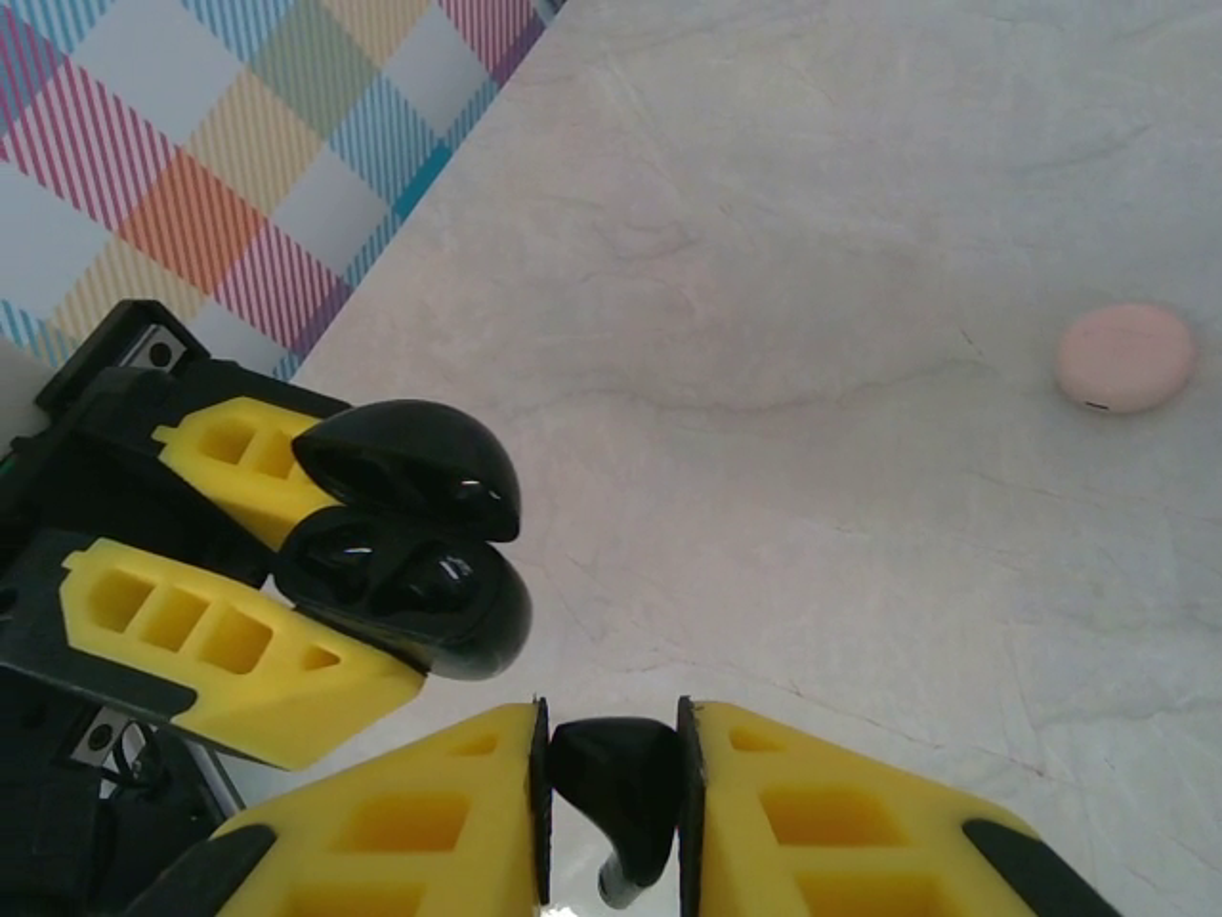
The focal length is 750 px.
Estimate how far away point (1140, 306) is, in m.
0.319
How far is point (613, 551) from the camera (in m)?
0.421
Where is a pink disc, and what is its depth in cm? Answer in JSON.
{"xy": [1127, 358], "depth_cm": 31.1}
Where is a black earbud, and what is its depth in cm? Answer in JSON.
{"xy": [621, 793], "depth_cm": 8.4}
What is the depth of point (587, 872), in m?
0.349
